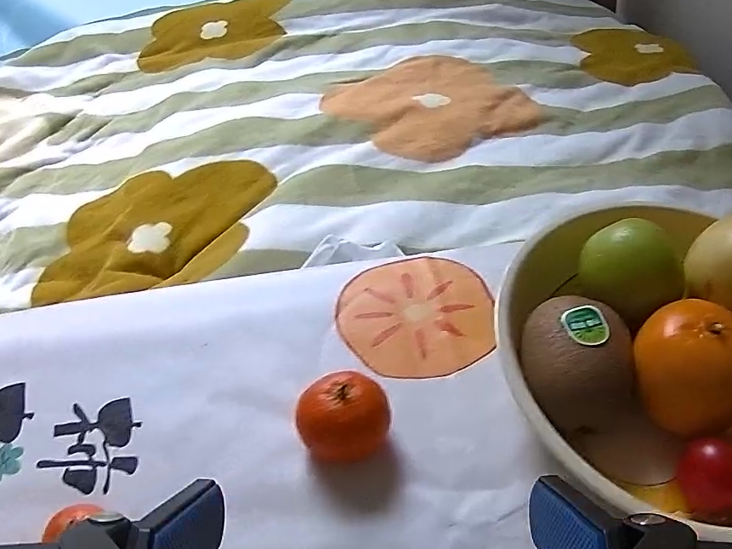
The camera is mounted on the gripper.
To place the small mandarin at the green apple, which direction across the image would it travel, left or right?
A) left
B) right
B
Pick right or left: where is the cream bowl at (520,391) relative to the printed cloth at (184,369) in the photo?
A) left
B) right
B
To head to the green apple, should the cream bowl at (520,391) move down or up in the image?
A) down
B) up
B
To bring the kiwi to the printed cloth at (184,369), is the motion to the right or to the left in the image?
A) left
B) right
A
To get the small mandarin onto the green apple, is the required image direction down or up?
A) up
B) down
A
Is the small mandarin too wide relative to a 1.9cm gripper opening?
A) No
B) Yes
B
